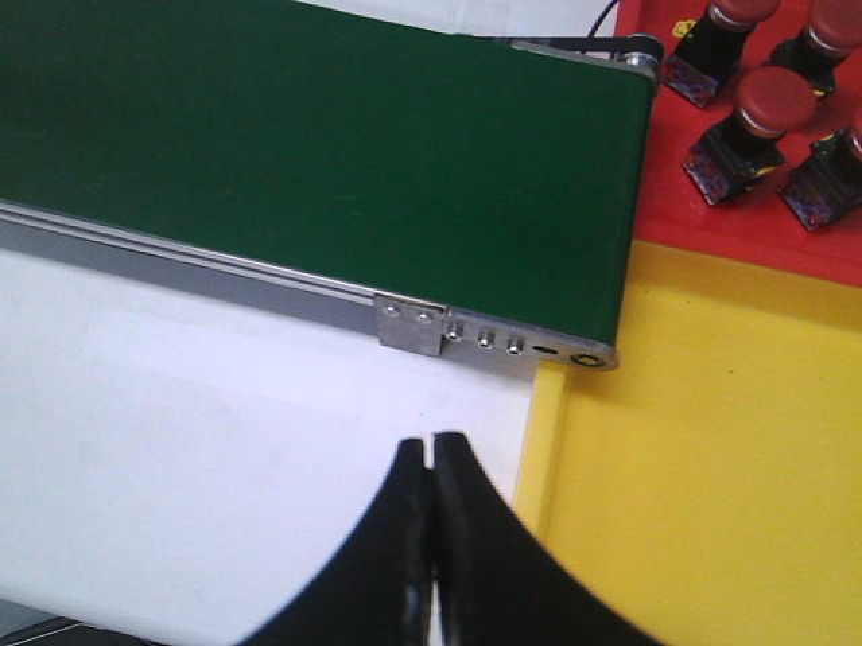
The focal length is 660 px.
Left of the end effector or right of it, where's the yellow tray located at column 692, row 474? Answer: Pretty sure it's right.
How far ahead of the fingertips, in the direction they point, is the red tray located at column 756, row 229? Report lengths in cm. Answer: The red tray located at column 756, row 229: 28.5 centimeters.
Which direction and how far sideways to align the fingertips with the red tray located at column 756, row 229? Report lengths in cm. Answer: Just about 18.7 centimeters right.
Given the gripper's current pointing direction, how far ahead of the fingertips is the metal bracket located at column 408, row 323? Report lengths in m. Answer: Around 0.197 meters to go.
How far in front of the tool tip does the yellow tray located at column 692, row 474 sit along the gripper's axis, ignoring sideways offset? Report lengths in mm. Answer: 191 millimeters in the pointing direction.
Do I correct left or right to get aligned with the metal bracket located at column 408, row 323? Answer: Going by the photo, left.
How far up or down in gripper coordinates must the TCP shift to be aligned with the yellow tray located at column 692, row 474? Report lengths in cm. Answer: It's 12.7 centimeters down in the gripper's frame.
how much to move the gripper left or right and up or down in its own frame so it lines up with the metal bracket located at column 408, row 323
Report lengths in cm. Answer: You'd move 1.3 centimeters left and 4.8 centimeters down.
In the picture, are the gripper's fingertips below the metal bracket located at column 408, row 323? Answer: Yes.
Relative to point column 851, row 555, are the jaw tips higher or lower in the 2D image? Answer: The jaw tips are higher in the 2D image.
